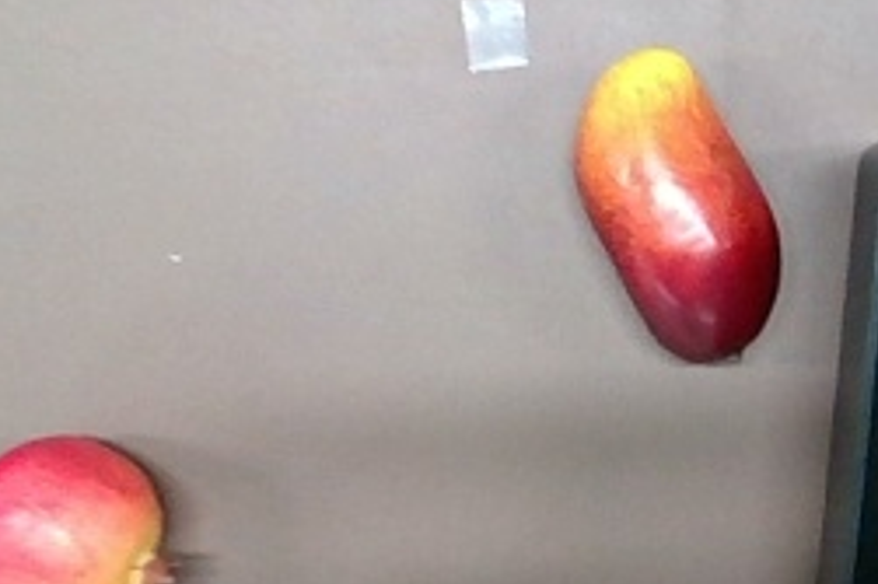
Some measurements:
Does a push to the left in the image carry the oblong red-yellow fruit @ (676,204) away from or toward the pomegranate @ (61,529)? toward
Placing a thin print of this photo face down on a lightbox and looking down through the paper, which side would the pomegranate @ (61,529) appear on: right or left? right
